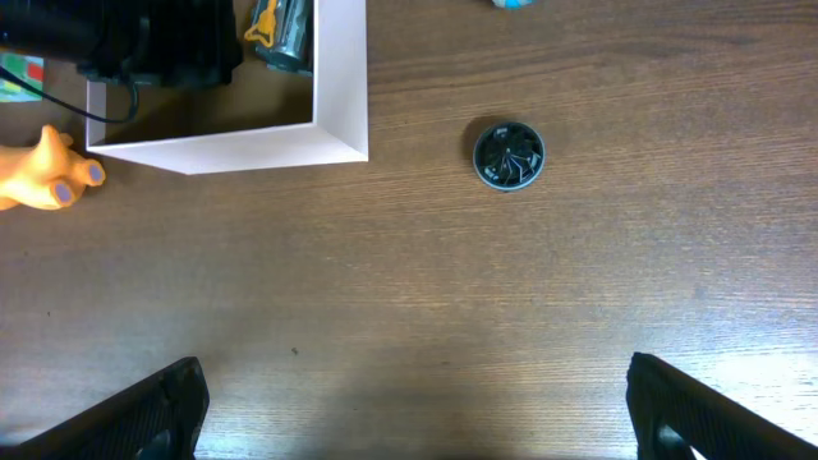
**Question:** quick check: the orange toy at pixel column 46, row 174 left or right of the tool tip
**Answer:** I'm going with left.

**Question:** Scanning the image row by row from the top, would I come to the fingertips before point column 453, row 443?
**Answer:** Yes.

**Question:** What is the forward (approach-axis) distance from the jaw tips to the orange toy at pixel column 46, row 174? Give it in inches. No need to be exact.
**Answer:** 11 inches along the approach axis.

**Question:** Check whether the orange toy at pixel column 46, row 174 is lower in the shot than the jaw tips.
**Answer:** No.

